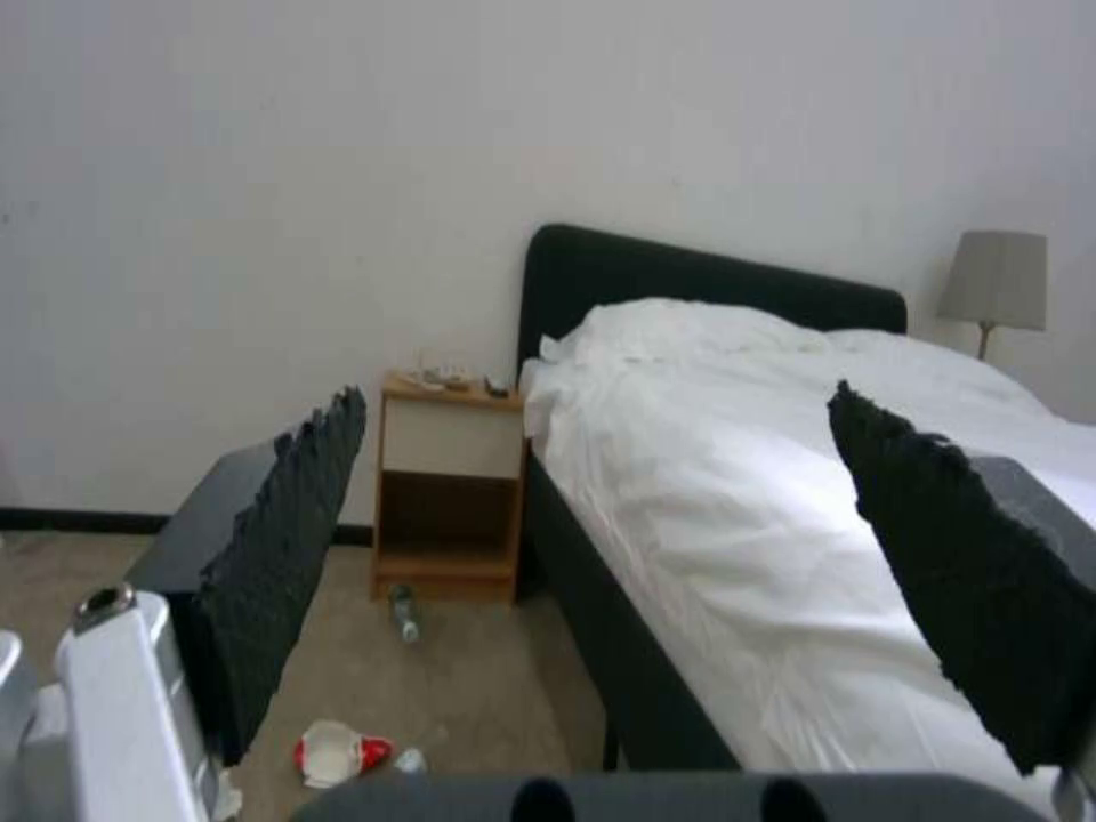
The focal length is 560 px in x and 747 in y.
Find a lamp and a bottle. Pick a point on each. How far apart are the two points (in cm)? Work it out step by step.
Lamp: at (994, 289), depth ≈ 192.7 cm
Bottle: at (401, 601), depth ≈ 144.1 cm
Gap across the image ≈ 205.1 cm
Depth gap = 192.7 − 144.1 = 48.6 cm
Distance = √(gap across the image² + depth gap²) = √(205.1² + 48.6²) = 210.8 cm
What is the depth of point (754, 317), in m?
1.638
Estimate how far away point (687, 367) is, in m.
1.337
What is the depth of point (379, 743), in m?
1.036
